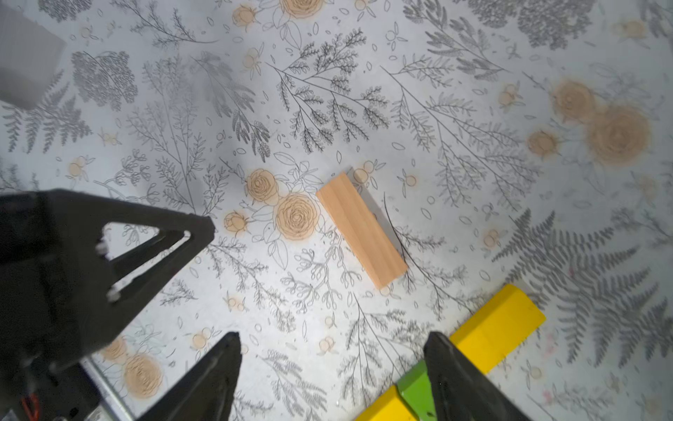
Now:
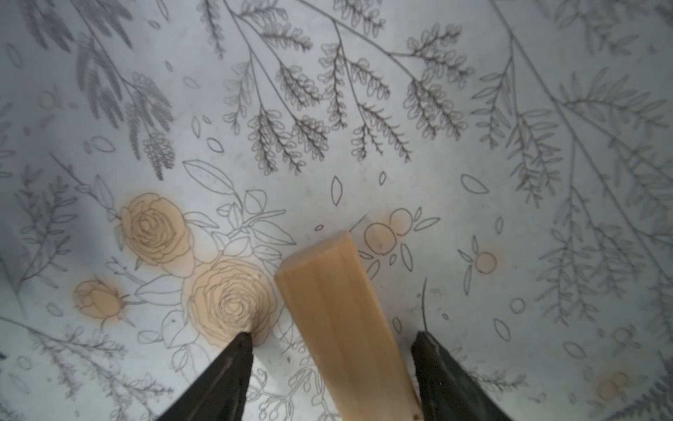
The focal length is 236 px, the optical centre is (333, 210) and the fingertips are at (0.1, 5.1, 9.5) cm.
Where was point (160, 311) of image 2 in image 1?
[263, 223]
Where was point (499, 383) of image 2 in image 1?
[431, 243]
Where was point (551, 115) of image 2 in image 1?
[425, 113]
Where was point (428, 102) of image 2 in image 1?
[372, 116]
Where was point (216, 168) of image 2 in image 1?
[287, 154]
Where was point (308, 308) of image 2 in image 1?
[331, 202]
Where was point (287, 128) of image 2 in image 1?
[316, 134]
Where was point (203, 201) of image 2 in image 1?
[282, 169]
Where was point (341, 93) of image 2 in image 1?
[336, 117]
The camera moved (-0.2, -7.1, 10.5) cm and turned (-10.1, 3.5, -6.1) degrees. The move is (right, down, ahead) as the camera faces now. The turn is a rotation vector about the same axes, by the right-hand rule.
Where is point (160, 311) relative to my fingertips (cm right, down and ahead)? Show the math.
In image 1: (263, 223)
Lens distortion: small
Corrected for the turn = (263, 223) rotated by (10.1, -3.5, 6.1) degrees = (248, 173)
Disparity in y = 173 - 311 = -138 px
Pixels from centre = 173 - 210 = -37 px
Depth = (focal length * move down - pixels from centre * move ahead) / disparity = (236 * (-7.1) - (-37) * 10.5) / (-138) = (-1675.6 - (-388.5)) / (-138) = -1287.1 / (-138) = 9.3 cm
Right of the camera ≈ -6.8 cm
Down from the camera ≈ 3.7 cm
From the fingertips = (right, down, depth) - fingertips = (-6.8, 3.7, 9.3) - (0.1, 5.1, 9.5) = (-6.9, -1.4, -0.2) cm
Between the fingers? no
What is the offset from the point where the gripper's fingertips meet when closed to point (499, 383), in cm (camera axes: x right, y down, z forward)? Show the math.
In image 1: (431, 243)
Lens distortion: small
Corrected for the turn = (431, 243) rotated by (10.1, -3.5, 6.1) degrees = (412, 210)
Disparity in y = 210 - 383 = -173 px
Pixels from centre = 210 - 210 = 0 px
Depth = (focal length * move down - pixels from centre * move ahead) / disparity = (236 * (-7.1) - 0 * 10.5) / (-173) = (-1675.6 - 0) / (-173) = -1675.6 / (-173) = 9.7 cm
Right of the camera ≈ 6.9 cm
Down from the camera ≈ 6.7 cm
From the fingertips = (right, down, depth) - fingertips = (6.9, 6.7, 9.7) - (0.1, 5.1, 9.5) = (6.8, 1.6, 0.2) cm
Between the fingers? no
